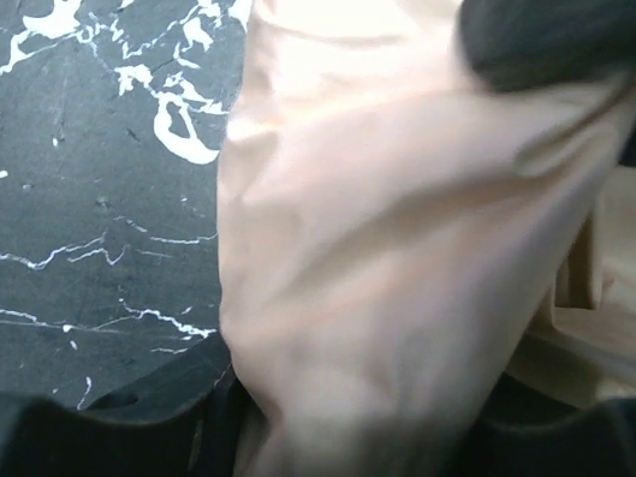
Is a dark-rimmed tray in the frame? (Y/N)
N
Camera distance of the tan fabric at (x=360, y=248)?
6.8 centimeters
